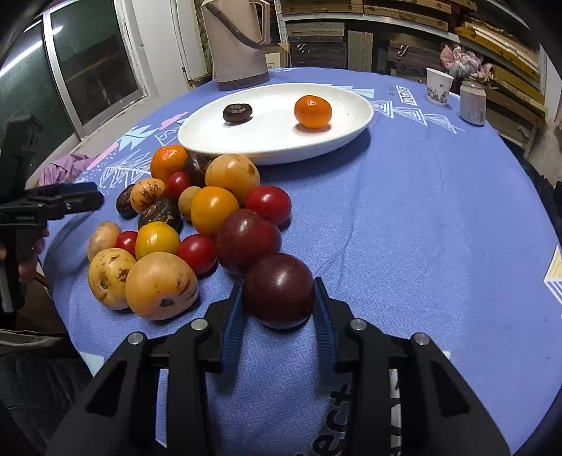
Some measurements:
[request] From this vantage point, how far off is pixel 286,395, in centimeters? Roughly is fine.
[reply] 9 cm.
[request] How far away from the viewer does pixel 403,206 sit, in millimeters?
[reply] 159 mm.
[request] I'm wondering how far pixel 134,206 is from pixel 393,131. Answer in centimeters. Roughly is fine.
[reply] 33 cm.
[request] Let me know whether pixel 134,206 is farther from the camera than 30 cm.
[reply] Nope.
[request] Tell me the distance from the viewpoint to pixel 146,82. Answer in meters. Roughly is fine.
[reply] 1.03 m.
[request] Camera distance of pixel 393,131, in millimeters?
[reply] 247 mm.
